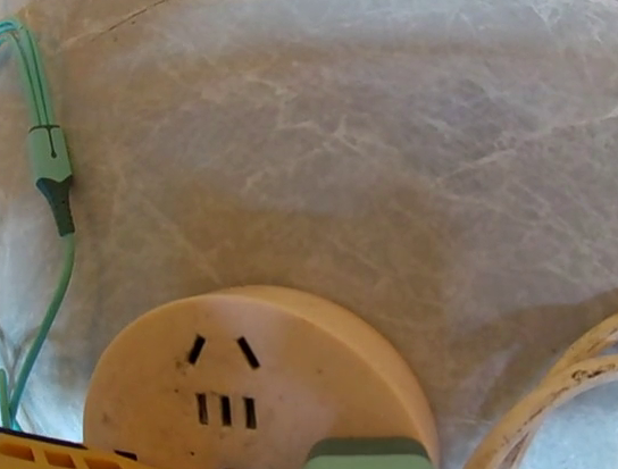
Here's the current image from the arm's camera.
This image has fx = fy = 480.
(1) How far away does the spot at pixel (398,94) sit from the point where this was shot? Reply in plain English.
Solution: The distance from the camera to the spot at pixel (398,94) comes out to 12.7 cm.
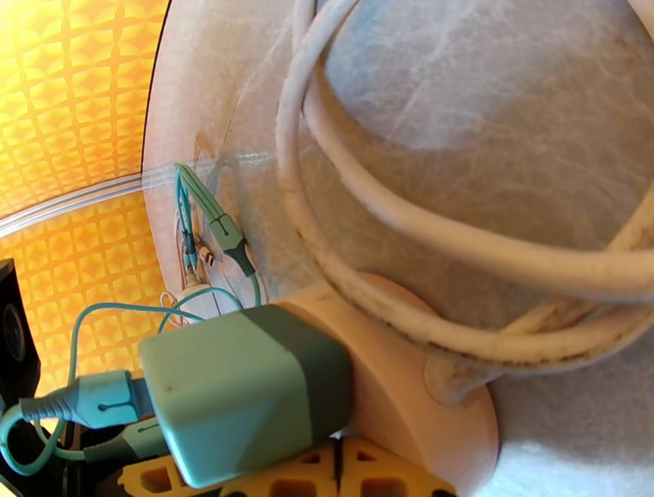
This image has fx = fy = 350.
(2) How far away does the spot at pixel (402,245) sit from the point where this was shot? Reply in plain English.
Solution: The distance from the camera to the spot at pixel (402,245) comes out to 9.7 cm.
